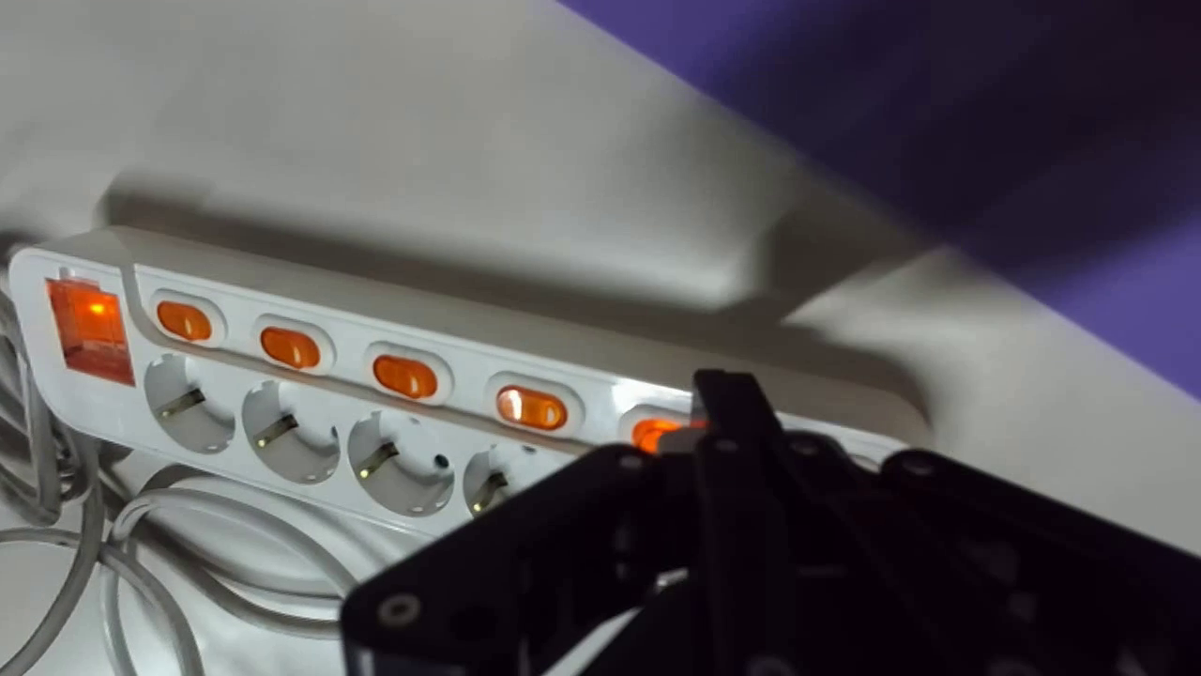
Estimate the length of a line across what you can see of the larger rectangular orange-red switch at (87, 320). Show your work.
Actual size ≈ 3.5 cm
Edge pixels: (79, 279), (98, 376)
Size in pixels = √((98 − 79)² + (376 − 279)²) = 99 px
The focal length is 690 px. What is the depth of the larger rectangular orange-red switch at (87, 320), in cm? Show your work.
Distance from the camera = focal length × actual size ÷ size in pixels = 690 × 3.5 ÷ 99 = 24.4 cm
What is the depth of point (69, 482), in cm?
31.4
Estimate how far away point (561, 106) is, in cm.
21.1
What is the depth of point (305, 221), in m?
0.252
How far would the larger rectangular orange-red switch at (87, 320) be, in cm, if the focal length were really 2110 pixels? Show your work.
Distance from the camera = focal length × actual size ÷ size in pixels = 2110 × 3.5 ÷ 99 = 74.6 cm
